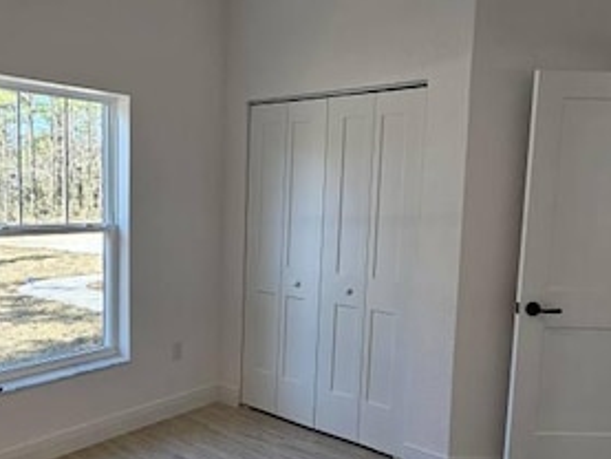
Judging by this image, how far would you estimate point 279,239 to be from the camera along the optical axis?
147 inches

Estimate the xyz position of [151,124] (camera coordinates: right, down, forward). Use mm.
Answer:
(-971, -635, 3359)

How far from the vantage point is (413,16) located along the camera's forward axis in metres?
3.15

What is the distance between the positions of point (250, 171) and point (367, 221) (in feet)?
3.06

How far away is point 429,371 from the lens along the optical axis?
10.3ft

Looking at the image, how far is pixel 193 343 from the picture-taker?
3.77 meters

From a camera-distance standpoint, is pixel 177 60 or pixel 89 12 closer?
pixel 89 12

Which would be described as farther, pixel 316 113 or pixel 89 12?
pixel 316 113

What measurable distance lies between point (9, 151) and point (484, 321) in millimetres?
2628

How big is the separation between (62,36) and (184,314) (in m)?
1.86

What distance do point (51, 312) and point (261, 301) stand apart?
138 cm

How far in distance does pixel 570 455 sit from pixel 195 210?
2.52m

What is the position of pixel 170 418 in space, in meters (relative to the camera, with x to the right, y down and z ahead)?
(-0.92, 1.25, 3.60)

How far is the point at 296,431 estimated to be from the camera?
3564mm

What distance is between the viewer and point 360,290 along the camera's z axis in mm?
3412

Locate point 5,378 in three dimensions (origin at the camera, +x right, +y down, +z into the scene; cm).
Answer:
(-162, 80, 279)

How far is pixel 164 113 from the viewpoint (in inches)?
135

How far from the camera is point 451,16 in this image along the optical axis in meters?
3.03

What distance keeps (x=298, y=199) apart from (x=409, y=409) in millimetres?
1402

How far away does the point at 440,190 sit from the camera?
309 cm
